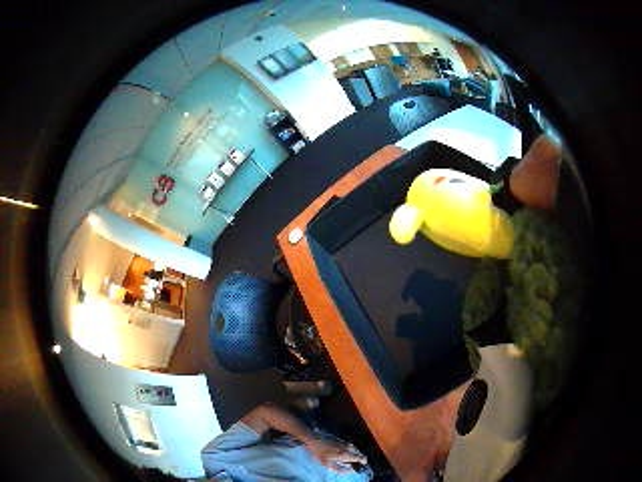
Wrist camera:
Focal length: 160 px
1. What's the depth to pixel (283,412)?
0.393 m
